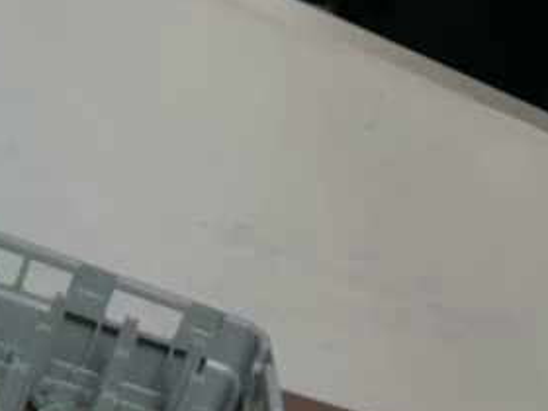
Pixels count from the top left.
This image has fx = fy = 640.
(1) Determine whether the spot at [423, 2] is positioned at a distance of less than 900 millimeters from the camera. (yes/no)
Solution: yes
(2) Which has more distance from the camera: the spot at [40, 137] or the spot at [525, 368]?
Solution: the spot at [525, 368]
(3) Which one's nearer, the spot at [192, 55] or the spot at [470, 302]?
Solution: the spot at [192, 55]
